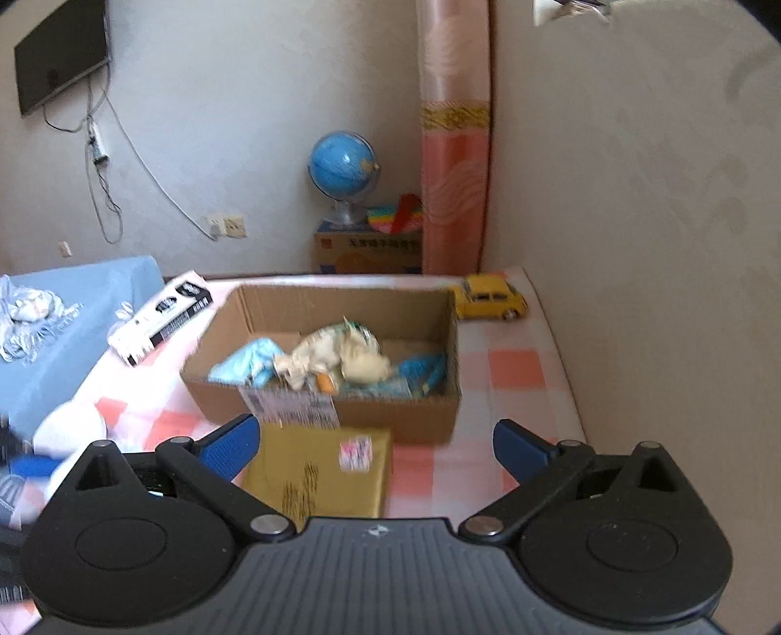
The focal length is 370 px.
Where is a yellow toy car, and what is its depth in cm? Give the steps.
Location: (481, 296)
Edge pixels: (489, 317), (490, 274)
Span in pixels = sqrt((490 - 489)**2 + (317 - 274)**2) = 43 px
True span ~ 5.0 cm
Distance from the camera = focal length * true span / span in pixels = 370 * 5.0 / 43 = 43.0 cm
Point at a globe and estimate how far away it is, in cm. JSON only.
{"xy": [342, 161], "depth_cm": 94.0}
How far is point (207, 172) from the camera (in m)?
1.163
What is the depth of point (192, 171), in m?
1.159
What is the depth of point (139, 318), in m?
0.426
